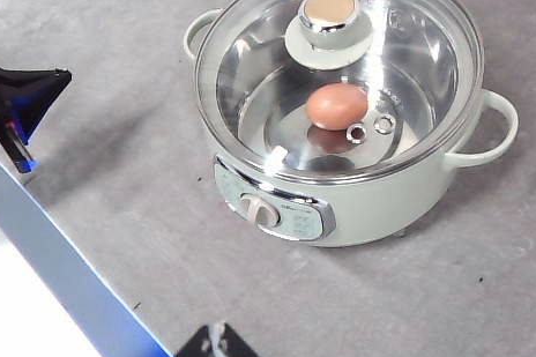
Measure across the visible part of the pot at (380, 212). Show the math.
True span ≈ 23.8 cm
Edges: (212, 161), (478, 37)
Span in the image = sqrt((478 - 212)^2 + (161 - 37)^2) = 293 px
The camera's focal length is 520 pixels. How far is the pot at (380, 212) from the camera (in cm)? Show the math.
Distance from the camera = focal length * true span / span in the image = 520 * 23.8 / 293 = 42.2 cm
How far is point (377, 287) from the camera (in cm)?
49.2
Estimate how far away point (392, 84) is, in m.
0.516
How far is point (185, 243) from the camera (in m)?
0.548
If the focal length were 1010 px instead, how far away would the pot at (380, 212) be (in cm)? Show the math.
Distance from the camera = focal length * true span / span in the image = 1010 * 23.8 / 293 = 82.0 cm
